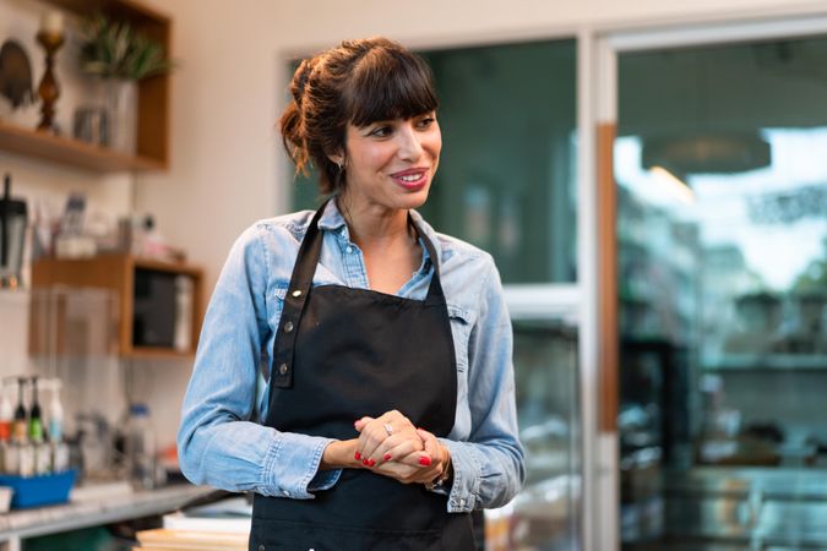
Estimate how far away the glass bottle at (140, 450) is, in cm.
370.1
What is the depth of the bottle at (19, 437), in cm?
296.1
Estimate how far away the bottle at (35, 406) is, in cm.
304.1
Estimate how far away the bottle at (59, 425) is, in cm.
309.8
